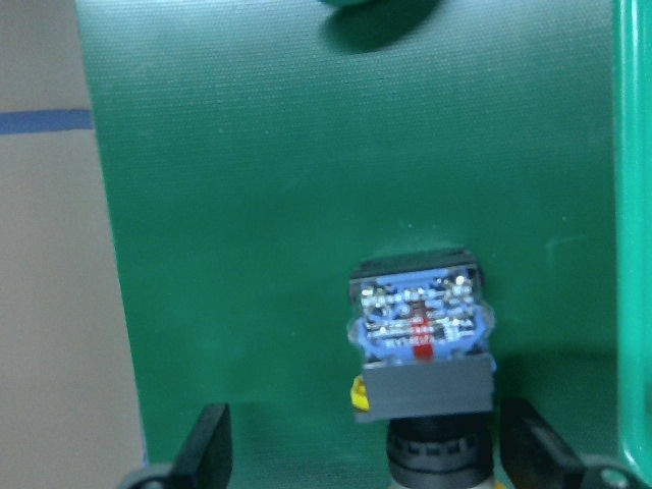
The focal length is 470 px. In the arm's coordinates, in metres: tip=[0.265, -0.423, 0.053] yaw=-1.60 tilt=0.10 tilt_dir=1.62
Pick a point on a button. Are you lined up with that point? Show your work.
Button: at (420, 337)
Spot straight below the gripper: (363, 418)
Offset right in the picture ~ 0.017 m
Offset up in the picture ~ 0.038 m
Picture right, in the arm's axes = (cos(yaw), sin(yaw)) = (cos(-1.60), sin(-1.60)) = (-0.029, -1.000)
Picture up, in the arm's axes = (-sin(yaw), cos(yaw)) = (1.000, -0.029)
Move = offset right * picture right + offset up * picture up = 0.017 * (-0.029, -1.000) + 0.038 * (1.000, -0.029) = (0.038, -0.018) m
New position = tip + move = (0.265, -0.423) + (0.038, -0.018) = (0.303, -0.441) m
Distance to move = sqrt(0.038**2 + (-0.018)**2) = 0.042 m
Lined up (within 0.02 m)? 0.042 >= 0.02, so no
